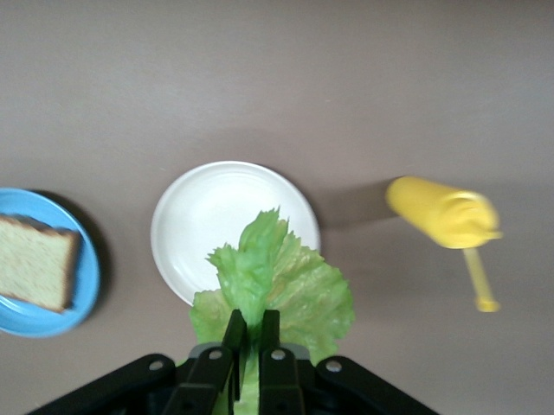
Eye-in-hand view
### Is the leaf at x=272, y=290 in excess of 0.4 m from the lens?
no

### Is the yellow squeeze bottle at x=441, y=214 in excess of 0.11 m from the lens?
yes

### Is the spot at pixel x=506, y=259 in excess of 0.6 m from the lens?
no

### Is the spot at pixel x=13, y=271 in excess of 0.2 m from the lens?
yes

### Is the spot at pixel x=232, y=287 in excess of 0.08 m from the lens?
yes

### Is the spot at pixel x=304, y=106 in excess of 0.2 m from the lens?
yes

